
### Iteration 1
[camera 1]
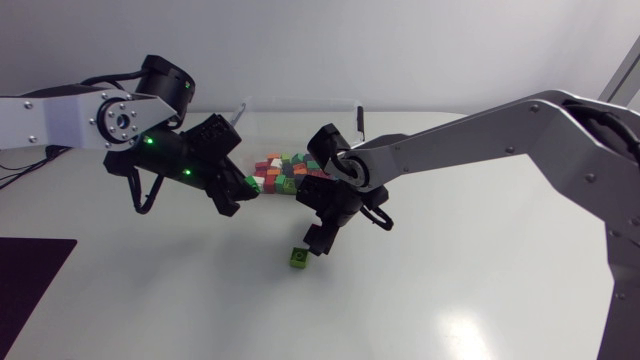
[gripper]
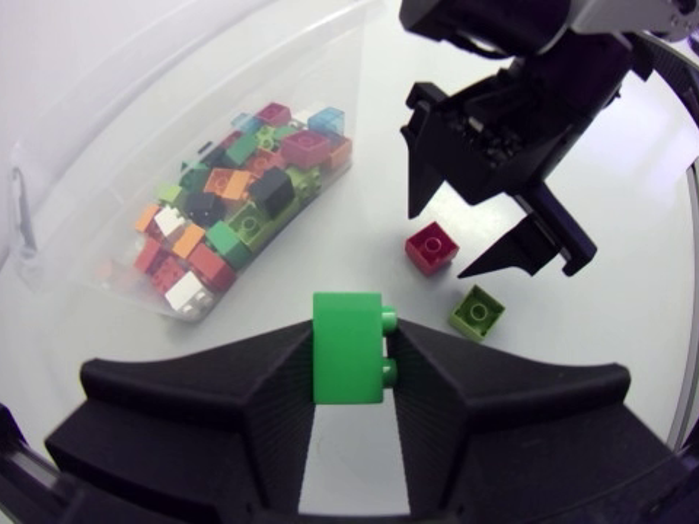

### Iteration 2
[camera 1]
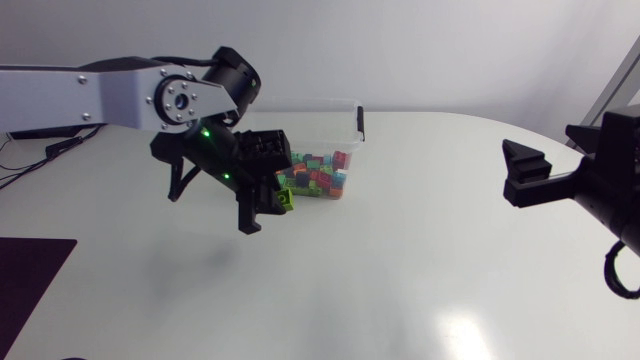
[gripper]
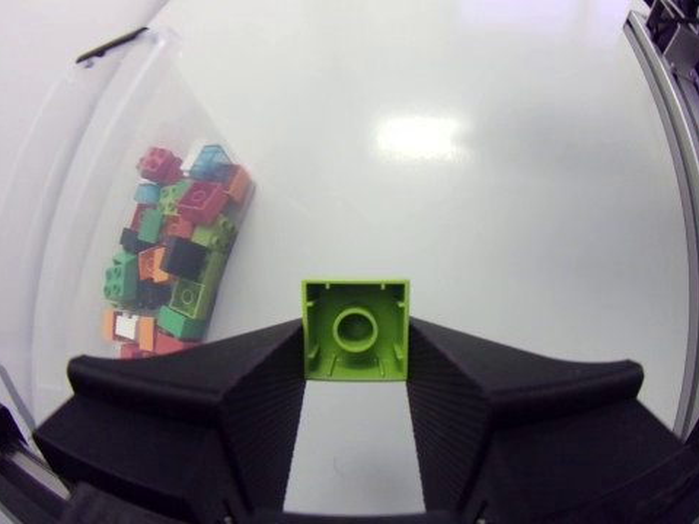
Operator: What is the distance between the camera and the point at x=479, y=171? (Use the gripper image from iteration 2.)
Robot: 0.257 m
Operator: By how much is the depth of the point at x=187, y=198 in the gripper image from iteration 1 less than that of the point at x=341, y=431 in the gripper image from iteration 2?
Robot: 0.072 m
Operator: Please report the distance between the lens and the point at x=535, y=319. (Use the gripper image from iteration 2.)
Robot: 0.224 m
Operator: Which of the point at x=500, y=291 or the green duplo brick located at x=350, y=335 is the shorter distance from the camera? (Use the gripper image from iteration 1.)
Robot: The green duplo brick located at x=350, y=335
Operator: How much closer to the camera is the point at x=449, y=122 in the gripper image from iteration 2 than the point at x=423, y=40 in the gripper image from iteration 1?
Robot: 0.160 m
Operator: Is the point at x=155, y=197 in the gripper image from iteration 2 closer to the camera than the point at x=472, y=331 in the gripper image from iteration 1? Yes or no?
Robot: Yes
